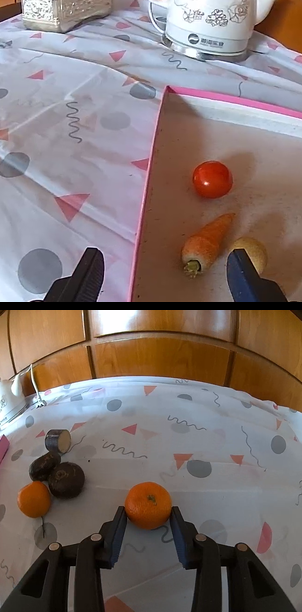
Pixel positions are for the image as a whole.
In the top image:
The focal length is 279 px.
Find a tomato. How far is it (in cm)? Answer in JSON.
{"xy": [212, 179], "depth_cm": 20.0}
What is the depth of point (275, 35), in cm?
46.6
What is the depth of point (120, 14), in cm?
52.5
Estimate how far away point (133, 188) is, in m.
0.214
